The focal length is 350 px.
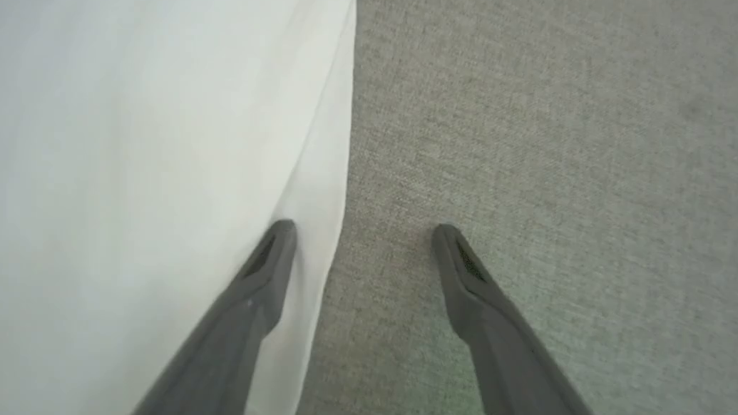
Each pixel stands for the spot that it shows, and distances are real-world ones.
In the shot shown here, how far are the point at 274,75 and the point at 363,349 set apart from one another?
86mm

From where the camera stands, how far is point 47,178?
94mm

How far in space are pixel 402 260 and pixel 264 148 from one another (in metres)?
0.053

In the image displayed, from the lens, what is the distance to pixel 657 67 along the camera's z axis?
12.9cm

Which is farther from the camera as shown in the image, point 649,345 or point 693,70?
point 693,70

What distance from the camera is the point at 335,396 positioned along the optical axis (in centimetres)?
9.7

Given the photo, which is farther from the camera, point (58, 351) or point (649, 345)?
point (649, 345)

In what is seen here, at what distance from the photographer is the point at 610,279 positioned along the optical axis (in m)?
0.112

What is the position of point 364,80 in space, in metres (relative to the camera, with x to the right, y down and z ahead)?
(-0.002, -0.042, 0.116)

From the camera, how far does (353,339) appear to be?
0.331ft

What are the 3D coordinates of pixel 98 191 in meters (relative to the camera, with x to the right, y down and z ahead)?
(-0.079, -0.005, 0.097)

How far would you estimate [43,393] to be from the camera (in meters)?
0.084

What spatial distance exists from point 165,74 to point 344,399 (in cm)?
10.9

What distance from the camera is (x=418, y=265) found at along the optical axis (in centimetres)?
10.7

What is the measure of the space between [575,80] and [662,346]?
0.090m

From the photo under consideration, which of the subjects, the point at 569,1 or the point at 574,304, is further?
the point at 569,1

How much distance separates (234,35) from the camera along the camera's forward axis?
0.107 m
